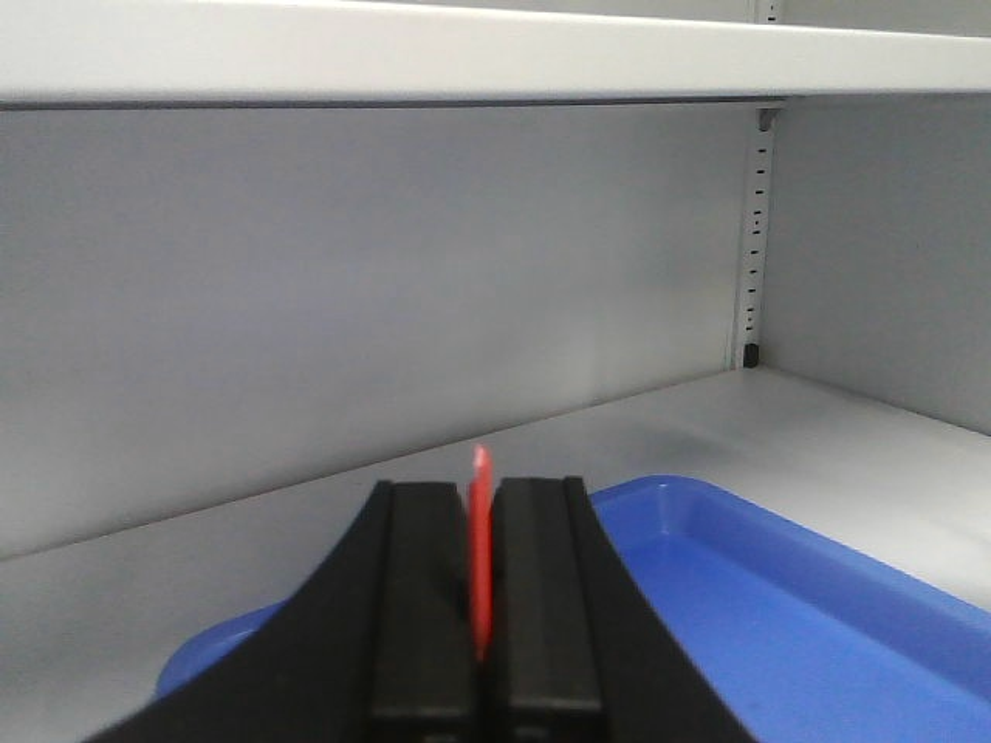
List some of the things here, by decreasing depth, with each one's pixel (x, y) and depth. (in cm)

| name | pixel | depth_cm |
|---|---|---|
| blue plastic tray | [804, 635] | 38.5 |
| blue plastic tray | [205, 649] | 34.6 |

